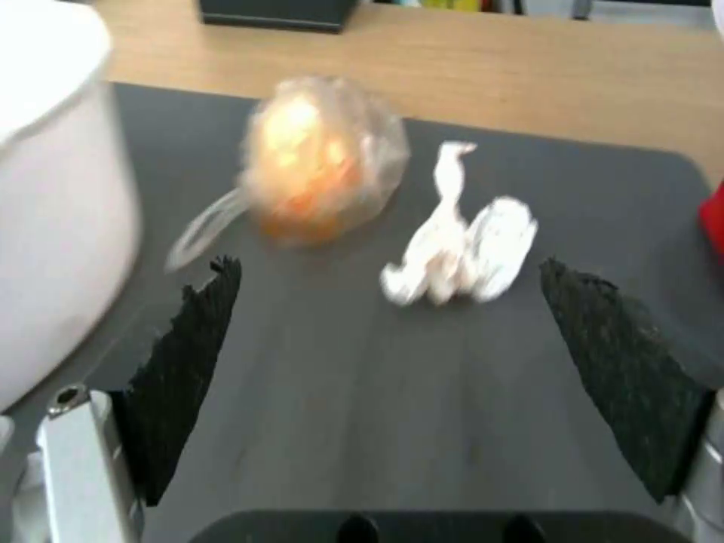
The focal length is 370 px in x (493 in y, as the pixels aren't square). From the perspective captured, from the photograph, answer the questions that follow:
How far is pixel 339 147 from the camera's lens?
21.2 cm

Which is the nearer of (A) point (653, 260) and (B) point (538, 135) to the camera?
(A) point (653, 260)

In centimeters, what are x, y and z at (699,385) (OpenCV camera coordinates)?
(6.6, 1.7, 7.1)

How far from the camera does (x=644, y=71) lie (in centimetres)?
39.4

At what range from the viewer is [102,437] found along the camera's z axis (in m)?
0.066

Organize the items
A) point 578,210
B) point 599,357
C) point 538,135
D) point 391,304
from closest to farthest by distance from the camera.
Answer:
point 599,357
point 391,304
point 578,210
point 538,135

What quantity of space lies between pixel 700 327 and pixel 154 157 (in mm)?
373

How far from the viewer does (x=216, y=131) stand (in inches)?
12.23

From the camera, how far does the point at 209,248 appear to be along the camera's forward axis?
23.3 cm

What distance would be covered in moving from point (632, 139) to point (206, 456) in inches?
14.61

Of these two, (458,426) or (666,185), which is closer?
(458,426)

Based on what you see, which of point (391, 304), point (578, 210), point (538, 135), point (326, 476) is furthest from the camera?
point (538, 135)

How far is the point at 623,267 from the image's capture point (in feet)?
0.736

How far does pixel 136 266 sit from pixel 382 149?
16.1 centimetres

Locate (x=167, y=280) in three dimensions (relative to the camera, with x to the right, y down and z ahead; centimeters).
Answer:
(-11.8, 0.3, 21.8)

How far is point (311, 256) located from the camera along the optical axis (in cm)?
22.4

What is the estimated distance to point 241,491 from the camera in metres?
0.150

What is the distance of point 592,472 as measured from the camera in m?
0.158

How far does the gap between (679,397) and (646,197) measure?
0.807ft

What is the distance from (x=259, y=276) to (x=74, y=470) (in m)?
0.157

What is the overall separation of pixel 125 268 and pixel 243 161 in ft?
0.340

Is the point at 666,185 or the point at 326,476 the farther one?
the point at 666,185

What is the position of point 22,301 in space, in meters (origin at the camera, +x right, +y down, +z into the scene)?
(-0.150, 0.009, 0.159)
